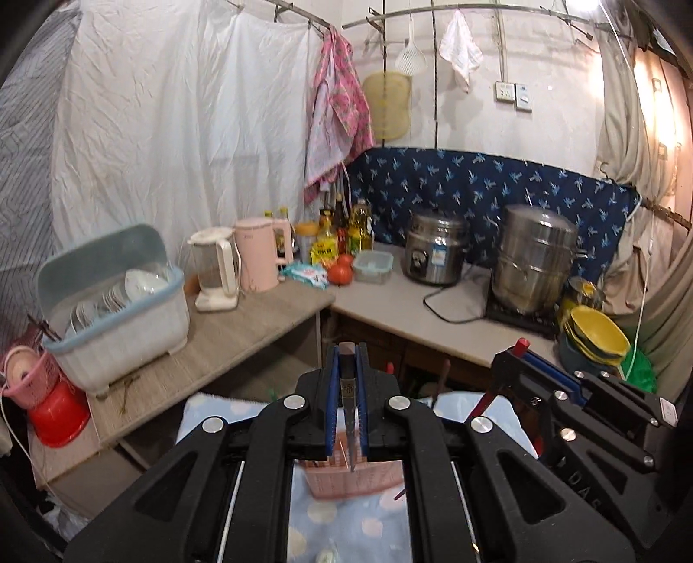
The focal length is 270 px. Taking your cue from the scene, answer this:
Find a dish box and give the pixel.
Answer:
(112, 312)

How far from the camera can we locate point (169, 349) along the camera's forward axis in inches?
21.39

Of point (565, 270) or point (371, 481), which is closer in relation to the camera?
point (371, 481)

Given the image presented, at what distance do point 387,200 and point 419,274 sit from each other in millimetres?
502

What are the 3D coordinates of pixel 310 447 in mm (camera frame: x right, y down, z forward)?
(-10, 47, 65)

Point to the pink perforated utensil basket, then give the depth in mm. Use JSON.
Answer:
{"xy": [351, 480], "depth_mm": 307}

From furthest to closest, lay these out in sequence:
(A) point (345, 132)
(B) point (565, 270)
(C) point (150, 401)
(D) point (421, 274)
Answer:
(A) point (345, 132) > (D) point (421, 274) > (B) point (565, 270) > (C) point (150, 401)

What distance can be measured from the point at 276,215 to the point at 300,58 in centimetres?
74.5

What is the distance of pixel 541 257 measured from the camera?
2.040 ft

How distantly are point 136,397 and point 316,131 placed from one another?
3.943ft

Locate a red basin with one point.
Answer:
[56, 415]

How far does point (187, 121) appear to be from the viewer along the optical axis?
23.55 inches

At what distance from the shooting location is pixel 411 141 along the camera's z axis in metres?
1.175

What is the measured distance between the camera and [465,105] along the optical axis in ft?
3.129

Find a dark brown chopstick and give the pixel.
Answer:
(348, 415)

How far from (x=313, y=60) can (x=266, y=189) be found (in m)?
0.682

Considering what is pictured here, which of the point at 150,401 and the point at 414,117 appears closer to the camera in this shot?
the point at 150,401

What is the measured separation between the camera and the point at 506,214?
28.07 inches

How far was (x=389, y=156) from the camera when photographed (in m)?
1.171

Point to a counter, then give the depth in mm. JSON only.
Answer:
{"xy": [242, 338], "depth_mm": 652}

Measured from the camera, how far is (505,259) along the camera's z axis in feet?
2.380

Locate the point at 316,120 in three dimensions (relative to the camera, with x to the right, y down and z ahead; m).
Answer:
(-0.138, -0.739, 1.065)
